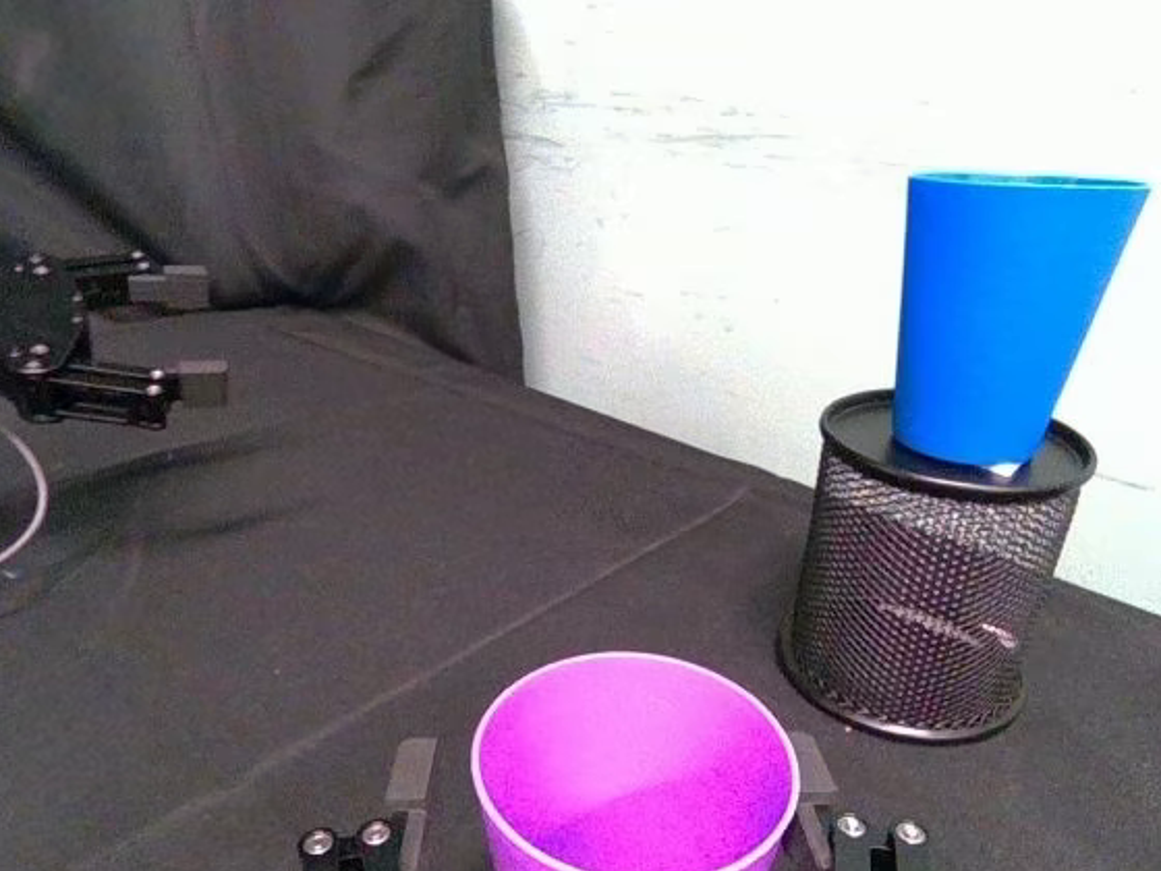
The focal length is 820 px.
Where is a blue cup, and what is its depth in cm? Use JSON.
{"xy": [1010, 254], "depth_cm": 22.0}
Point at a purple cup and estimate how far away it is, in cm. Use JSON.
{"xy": [637, 782], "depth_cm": 17.0}
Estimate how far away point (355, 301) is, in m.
0.808
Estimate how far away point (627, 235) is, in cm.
85.8
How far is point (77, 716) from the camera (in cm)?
28.6
